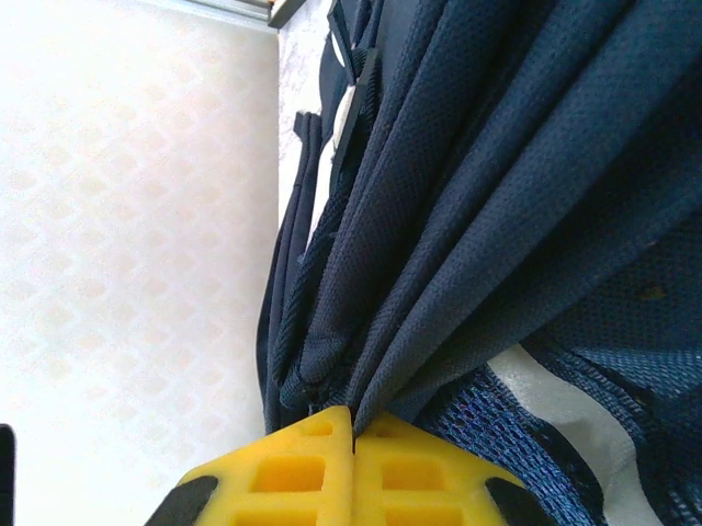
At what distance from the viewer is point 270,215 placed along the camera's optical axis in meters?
0.66

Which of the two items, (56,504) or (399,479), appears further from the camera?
(56,504)

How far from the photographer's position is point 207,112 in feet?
2.03

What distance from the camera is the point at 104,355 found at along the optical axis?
556 millimetres

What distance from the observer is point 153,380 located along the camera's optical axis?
583mm

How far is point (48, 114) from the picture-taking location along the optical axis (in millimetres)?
529

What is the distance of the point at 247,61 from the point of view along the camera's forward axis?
2.123 feet

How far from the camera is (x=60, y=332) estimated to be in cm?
53.4

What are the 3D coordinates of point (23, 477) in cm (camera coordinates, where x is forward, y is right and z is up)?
(51.6, -39.5, -25.4)

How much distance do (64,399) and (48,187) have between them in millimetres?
265

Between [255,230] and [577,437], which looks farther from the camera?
[255,230]

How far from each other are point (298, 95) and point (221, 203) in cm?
20.1

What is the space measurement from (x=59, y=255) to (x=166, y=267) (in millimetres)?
125

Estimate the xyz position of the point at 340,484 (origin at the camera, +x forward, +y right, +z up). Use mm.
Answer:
(62, -1, -31)

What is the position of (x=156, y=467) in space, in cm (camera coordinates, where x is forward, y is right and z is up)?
(58.6, -26.6, -27.5)

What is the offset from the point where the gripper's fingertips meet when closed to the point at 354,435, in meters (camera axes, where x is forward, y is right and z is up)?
(-0.016, 0.000, 0.006)

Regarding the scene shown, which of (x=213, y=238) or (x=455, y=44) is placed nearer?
(x=455, y=44)

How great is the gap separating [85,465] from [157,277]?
254 mm

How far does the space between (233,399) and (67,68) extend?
0.49 meters

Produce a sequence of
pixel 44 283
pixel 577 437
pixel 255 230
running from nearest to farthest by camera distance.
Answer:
pixel 577 437 → pixel 44 283 → pixel 255 230

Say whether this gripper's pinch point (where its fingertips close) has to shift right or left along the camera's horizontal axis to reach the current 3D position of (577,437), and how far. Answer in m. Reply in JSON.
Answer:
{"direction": "right", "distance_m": 0.051}

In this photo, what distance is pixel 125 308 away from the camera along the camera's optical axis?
0.57m

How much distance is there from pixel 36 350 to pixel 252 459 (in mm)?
588

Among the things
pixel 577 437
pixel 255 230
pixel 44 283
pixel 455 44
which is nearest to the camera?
pixel 455 44

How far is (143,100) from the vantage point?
580 millimetres

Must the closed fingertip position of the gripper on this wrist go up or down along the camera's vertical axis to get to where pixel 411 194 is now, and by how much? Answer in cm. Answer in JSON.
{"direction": "up", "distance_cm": 4.8}

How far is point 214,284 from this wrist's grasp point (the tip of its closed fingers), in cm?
56.5
